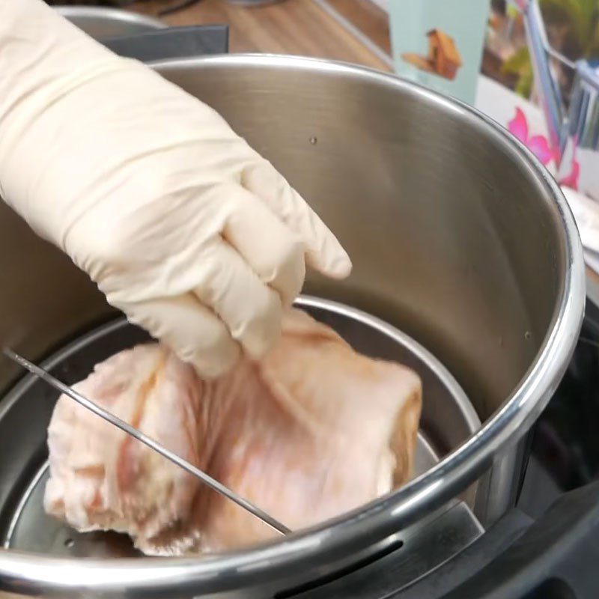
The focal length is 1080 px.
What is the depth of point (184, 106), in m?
0.53
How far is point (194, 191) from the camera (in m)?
0.49
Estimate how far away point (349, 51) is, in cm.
82.8
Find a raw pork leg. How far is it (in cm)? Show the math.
Pixel: (233, 436)
Opposite edges: (51, 472), (419, 409)
Size in pixels = √((419 - 51)² + (472 - 409)²) = 373 px
Actual size ≈ 19.0 cm
Depth = focal length × actual size / size in pixels = 1080 × 19.0 / 373 = 55.0 cm
